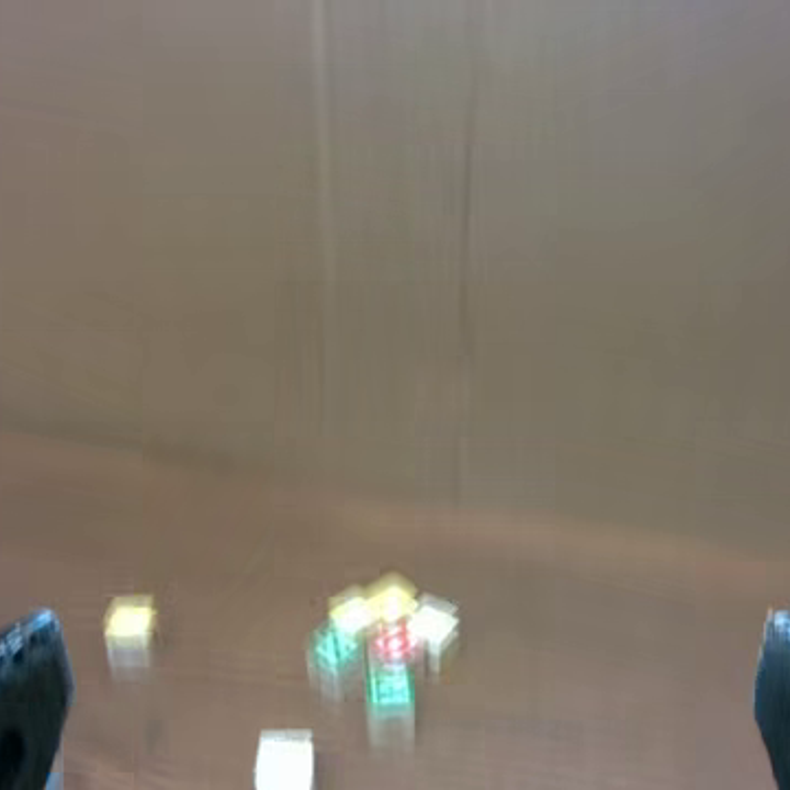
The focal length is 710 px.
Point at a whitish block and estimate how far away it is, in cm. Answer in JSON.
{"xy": [286, 745], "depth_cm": 42.4}
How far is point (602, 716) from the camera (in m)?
0.485
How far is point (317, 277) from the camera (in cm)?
71.1
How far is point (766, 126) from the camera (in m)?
0.545
